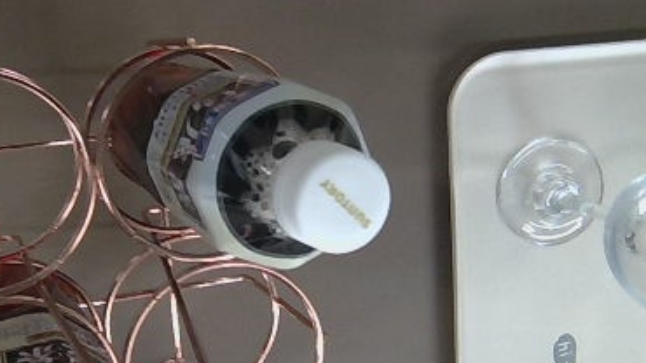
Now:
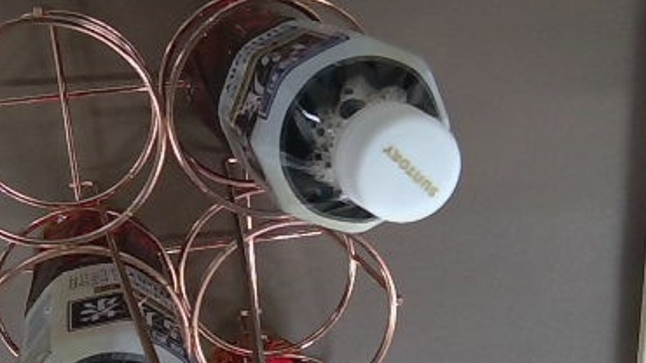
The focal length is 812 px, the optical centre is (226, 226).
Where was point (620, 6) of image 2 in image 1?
[414, 94]
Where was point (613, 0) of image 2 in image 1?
[407, 90]
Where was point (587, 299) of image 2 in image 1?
[408, 348]
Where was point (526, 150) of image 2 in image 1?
hidden
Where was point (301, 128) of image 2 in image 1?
moved
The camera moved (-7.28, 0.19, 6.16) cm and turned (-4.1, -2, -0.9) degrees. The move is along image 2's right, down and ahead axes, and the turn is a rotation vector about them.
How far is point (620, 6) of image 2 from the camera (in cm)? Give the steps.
In image 1: (414, 94)
Lens distortion: small
Without the rotation = (414, 94) rotated by (4.1, 2, 0.9) degrees = (450, 35)
Disparity in x = 450 - 620 = -170 px
Pixels from centre = 450 - 226 = 224 px
Depth = (focal length · move right - pixels from centre · move ahead) / disparity = (812 · (-7.28) - 224 · 6.16) / (-170) = (-5911.36 - 1379.84) / (-170) = -7291.2 / (-170) = 42.9 cm
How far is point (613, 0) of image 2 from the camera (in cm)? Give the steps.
In image 1: (407, 90)
Lens distortion: small
Without the rotation = (407, 90) rotated by (4.1, 2, 0.9) degrees = (443, 31)
Disparity in x = 443 - 613 = -170 px
Pixels from centre = 443 - 226 = 217 px
Depth = (focal length · move right - pixels from centre · move ahead) / disparity = (812 · (-7.28) - 217 · 6.16) / (-170) = (-5911.36 - 1336.72) / (-170) = -7248.08 / (-170) = 42.6 cm
